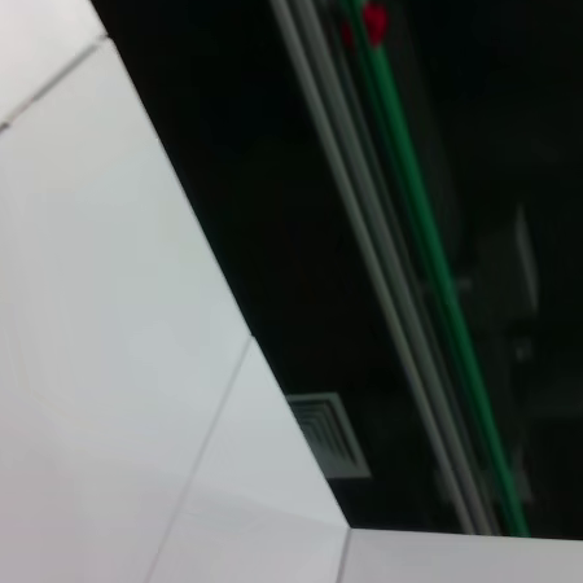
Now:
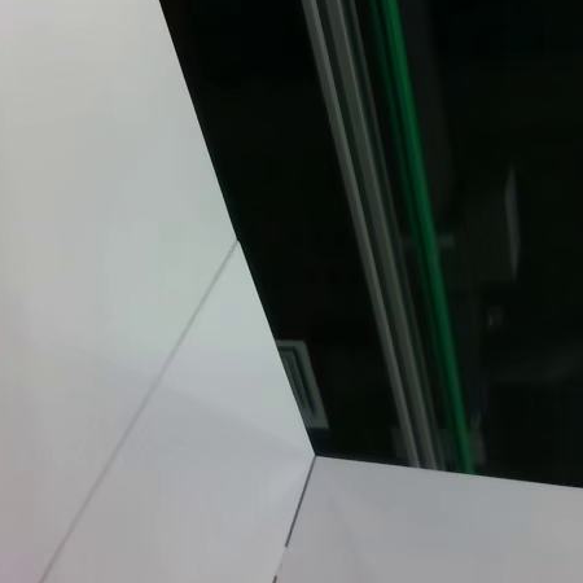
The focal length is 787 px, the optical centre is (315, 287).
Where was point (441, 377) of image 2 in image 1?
[475, 417]
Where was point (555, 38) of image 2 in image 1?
[547, 81]
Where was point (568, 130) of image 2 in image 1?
[571, 166]
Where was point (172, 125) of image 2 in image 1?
[181, 246]
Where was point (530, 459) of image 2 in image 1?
[576, 490]
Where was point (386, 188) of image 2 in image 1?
[400, 239]
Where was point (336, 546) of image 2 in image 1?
out of view
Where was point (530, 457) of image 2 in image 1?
[576, 489]
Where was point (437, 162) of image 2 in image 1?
[447, 209]
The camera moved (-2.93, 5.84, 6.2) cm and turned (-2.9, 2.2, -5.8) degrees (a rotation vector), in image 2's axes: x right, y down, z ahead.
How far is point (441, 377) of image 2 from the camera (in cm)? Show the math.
In image 1: (475, 417)
Lens distortion: small
Corrected for the turn = (475, 417) rotated by (2.9, -2.2, 5.8) degrees = (431, 389)
Shift in y = 389 - 377 = 12 px
Pixels from centre = 389 - 287 = 102 px
Depth = (focal length · move down - pixels from centre · move ahead) / shift = (787 · 5.84 - 102 · 6.2) / 12 = (4596.08 - 632.4) / 12 = 3963.68 / 12 = 330.3 cm
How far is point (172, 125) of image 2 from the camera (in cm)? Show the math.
In image 1: (181, 246)
Lens distortion: small
Corrected for the turn = (181, 246) rotated by (2.9, -2.2, 5.8) degrees = (156, 190)
Shift in y = 190 - 125 = 65 px
Pixels from centre = 190 - 287 = -97 px
Depth = (focal length · move down - pixels from centre · move ahead) / shift = (787 · 5.84 - (-97) · 6.2) / 65 = (4596.08 - (-601.4)) / 65 = 5197.48 / 65 = 80.0 cm
